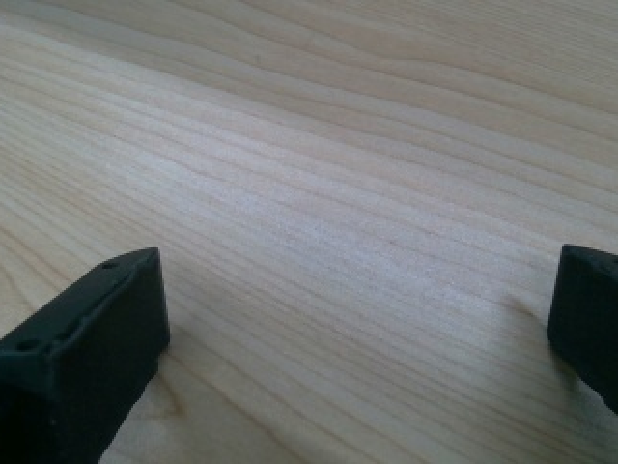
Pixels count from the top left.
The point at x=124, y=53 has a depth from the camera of 17 cm.
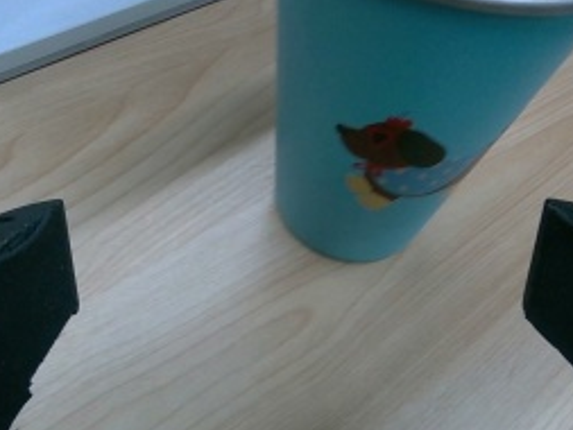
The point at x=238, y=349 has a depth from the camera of 17 cm.
